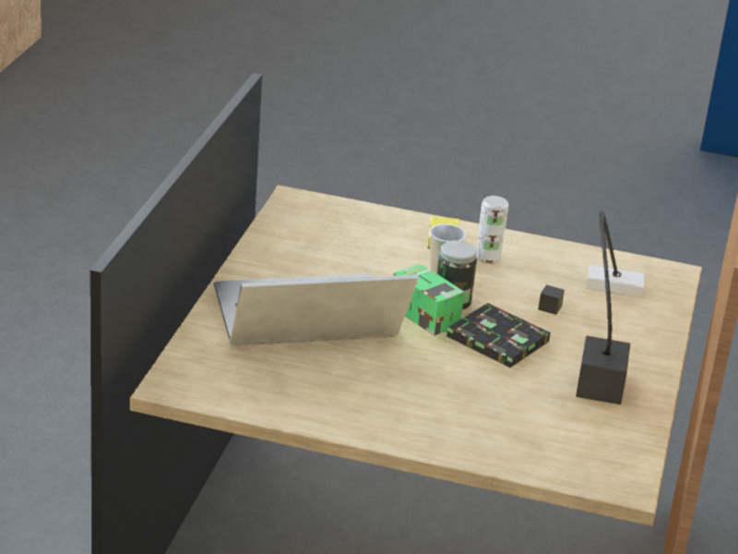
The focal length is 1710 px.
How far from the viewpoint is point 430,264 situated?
3.429m

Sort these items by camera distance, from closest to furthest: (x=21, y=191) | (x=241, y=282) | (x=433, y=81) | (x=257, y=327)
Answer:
(x=257, y=327)
(x=241, y=282)
(x=21, y=191)
(x=433, y=81)

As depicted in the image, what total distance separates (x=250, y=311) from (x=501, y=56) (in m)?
3.191

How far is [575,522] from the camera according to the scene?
382.2cm

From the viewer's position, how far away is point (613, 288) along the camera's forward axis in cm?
344.2

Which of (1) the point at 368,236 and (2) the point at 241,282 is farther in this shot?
(1) the point at 368,236

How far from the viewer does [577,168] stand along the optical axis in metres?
5.356

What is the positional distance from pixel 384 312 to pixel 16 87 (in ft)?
9.002

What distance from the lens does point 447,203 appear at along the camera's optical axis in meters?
5.085

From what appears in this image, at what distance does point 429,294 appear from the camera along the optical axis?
127.46 inches

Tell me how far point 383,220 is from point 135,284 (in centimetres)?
73.6

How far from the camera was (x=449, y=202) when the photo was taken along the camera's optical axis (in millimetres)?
5091

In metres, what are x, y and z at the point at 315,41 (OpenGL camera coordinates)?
(-0.192, 0.837, -6.067)

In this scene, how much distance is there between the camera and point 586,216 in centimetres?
508.3

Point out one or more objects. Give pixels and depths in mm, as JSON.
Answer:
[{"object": "box", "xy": [433, 300], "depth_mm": 3225}, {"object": "block", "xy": [551, 299], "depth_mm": 3346}]

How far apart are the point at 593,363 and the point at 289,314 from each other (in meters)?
0.558

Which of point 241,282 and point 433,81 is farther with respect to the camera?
point 433,81

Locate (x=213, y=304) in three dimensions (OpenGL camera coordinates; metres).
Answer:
(-0.299, -0.052, -3.292)
